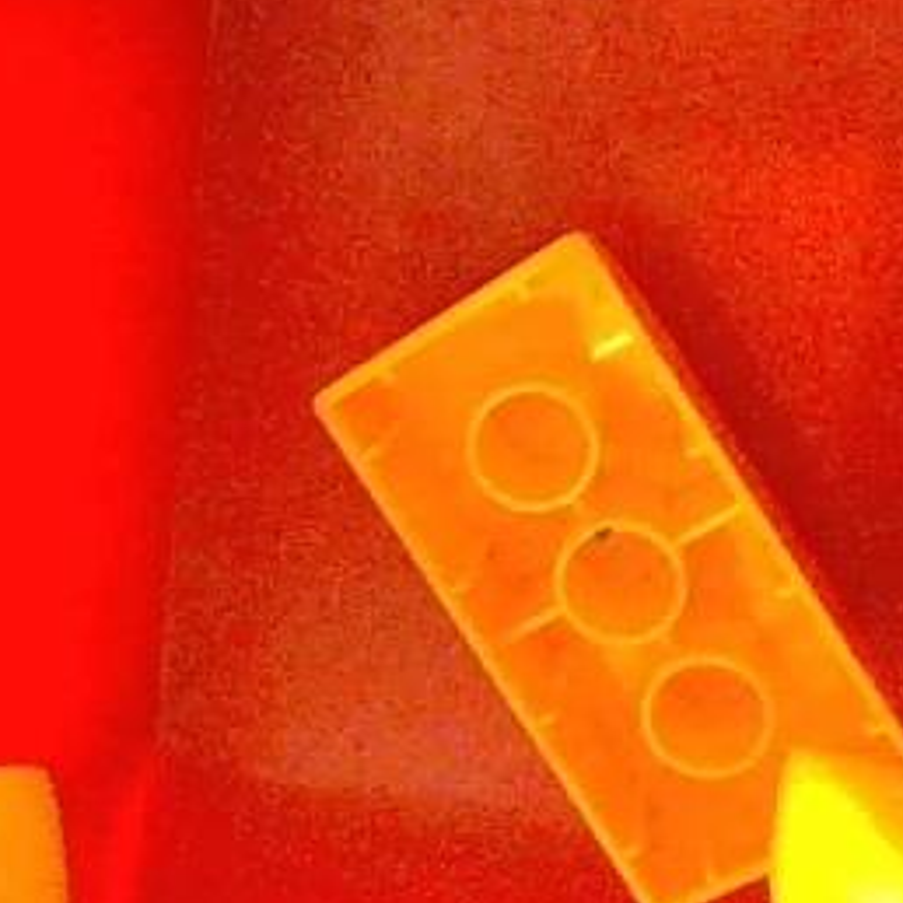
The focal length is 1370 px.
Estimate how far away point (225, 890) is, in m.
0.17
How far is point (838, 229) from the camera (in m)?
0.15
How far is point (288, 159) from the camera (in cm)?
15.6
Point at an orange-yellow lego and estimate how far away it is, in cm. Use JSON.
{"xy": [526, 439], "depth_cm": 13.5}
